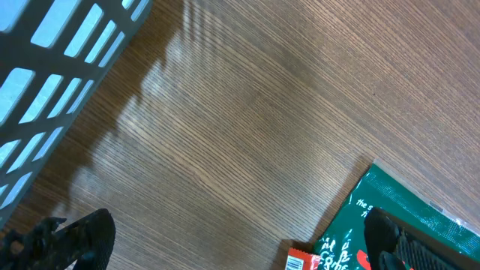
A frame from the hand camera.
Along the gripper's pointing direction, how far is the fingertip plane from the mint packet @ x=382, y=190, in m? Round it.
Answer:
about 0.13 m
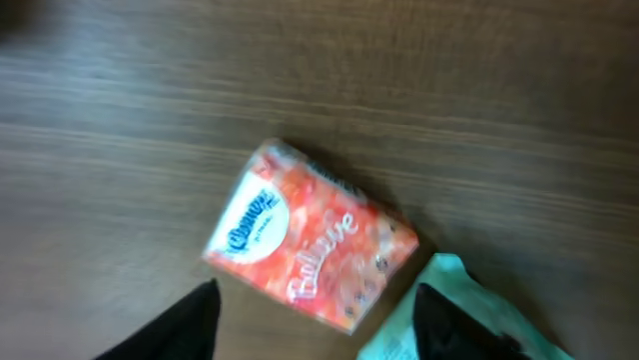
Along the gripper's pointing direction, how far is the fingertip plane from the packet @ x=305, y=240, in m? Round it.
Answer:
about 0.03 m
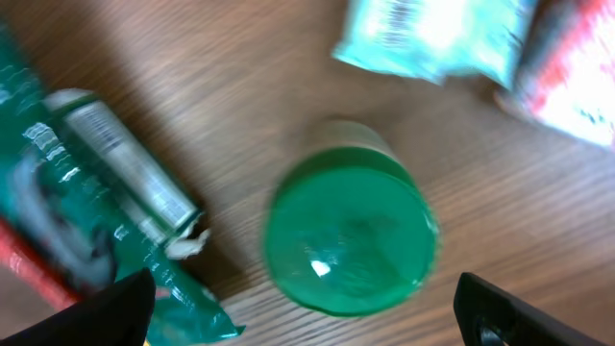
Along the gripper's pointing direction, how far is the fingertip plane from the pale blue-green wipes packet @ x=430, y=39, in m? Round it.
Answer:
about 0.08 m
